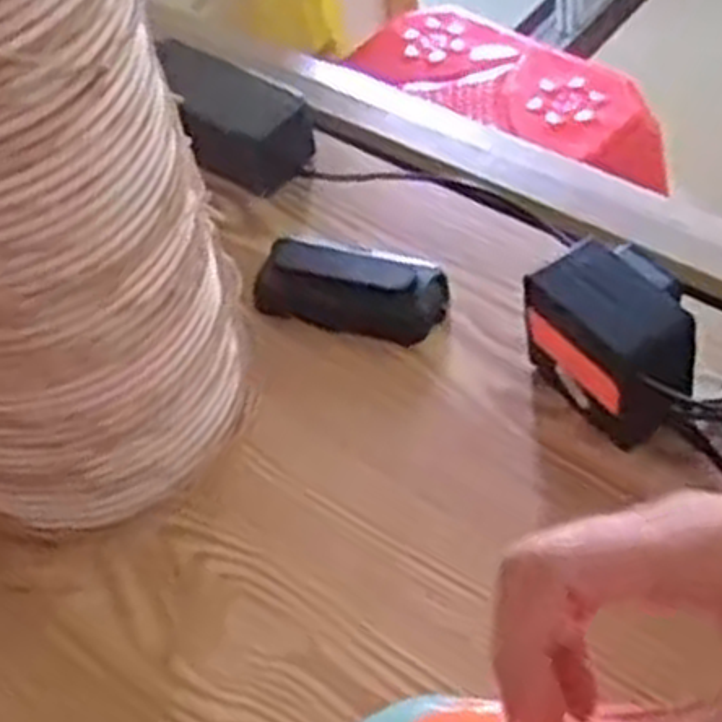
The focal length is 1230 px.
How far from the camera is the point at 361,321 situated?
0.679m

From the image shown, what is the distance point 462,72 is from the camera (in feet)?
3.668

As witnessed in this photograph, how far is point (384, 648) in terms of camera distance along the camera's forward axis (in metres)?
0.560

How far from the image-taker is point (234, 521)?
612 mm

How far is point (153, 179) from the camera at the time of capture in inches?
20.53

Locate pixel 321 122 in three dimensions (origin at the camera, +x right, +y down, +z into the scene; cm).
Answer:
(-2.7, -16.0, 81.4)

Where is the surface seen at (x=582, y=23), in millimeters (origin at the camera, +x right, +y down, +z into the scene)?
(391, -595, 2135)

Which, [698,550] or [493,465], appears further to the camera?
[493,465]

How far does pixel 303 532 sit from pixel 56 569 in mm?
121

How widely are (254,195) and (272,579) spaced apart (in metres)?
0.272

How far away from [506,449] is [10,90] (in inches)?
12.14

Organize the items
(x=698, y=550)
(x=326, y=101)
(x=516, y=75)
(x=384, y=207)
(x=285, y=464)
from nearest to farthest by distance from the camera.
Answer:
(x=698, y=550)
(x=285, y=464)
(x=384, y=207)
(x=326, y=101)
(x=516, y=75)

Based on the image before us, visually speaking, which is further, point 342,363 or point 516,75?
point 516,75

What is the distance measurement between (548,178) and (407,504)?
0.261m

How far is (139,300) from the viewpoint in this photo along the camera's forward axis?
0.535 m

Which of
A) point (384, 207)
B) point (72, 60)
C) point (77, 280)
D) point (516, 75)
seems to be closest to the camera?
point (72, 60)

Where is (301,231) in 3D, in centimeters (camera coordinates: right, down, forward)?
(-3.6, -8.0, 74.8)

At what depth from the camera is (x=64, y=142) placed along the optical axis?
46.4 cm

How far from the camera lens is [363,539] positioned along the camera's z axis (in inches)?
23.46

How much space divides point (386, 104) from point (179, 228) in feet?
1.061

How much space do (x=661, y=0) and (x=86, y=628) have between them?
215.3 cm

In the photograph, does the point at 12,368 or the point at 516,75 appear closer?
the point at 12,368

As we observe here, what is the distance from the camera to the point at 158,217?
0.530m
